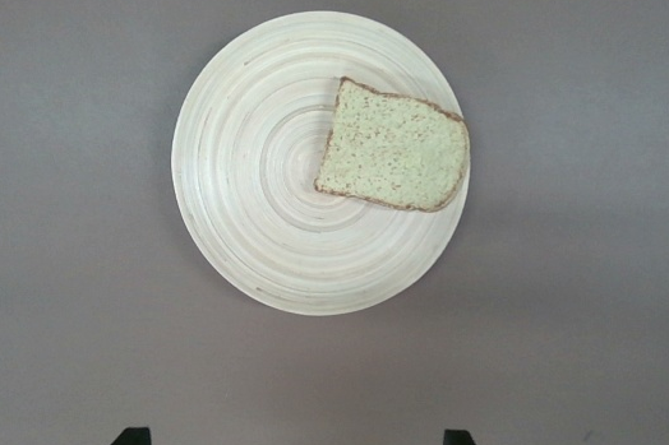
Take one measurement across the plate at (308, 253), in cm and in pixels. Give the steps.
Real span ≈ 30.1 cm
Edge pixels: (300, 12), (336, 312)
Apparent span = sqrt((336 - 300)^2 + (312 - 12)^2) = 302 px
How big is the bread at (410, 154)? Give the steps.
Real span ≈ 14.4 cm
Edge pixels: (329, 133), (468, 169)
Apparent span = sqrt((468 - 329)^2 + (169 - 133)^2) = 144 px
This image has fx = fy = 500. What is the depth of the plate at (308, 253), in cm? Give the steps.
Depth = focal length * real span / apparent span = 500 * 30.1 / 302 = 49.8 cm
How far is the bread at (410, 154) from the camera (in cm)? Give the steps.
Depth = focal length * real span / apparent span = 500 * 14.4 / 144 = 50.0 cm
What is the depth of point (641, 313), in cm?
59.3
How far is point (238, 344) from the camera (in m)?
0.578
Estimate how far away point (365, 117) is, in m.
0.496
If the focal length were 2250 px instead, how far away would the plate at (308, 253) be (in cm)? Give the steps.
Depth = focal length * real span / apparent span = 2250 * 30.1 / 302 = 224.3 cm
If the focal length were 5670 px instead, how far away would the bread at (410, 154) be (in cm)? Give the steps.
Depth = focal length * real span / apparent span = 5670 * 14.4 / 144 = 567.0 cm
